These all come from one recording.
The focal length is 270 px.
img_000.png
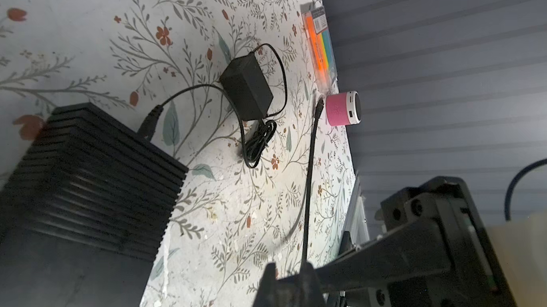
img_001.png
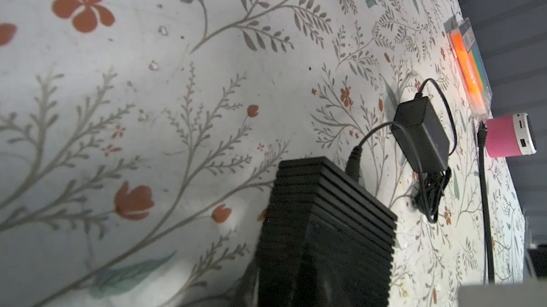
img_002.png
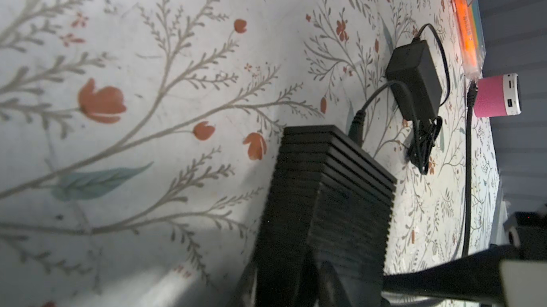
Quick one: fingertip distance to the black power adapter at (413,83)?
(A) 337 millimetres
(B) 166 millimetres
B
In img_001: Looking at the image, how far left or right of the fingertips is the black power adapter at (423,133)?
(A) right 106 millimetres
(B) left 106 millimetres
A
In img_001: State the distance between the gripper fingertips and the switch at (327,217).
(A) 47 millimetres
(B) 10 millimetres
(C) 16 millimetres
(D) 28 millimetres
D
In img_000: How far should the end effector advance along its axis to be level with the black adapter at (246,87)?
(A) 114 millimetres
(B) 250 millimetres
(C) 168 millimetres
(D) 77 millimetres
C
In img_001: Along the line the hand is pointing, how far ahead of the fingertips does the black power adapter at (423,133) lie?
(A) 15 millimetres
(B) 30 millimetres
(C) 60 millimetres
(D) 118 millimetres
D
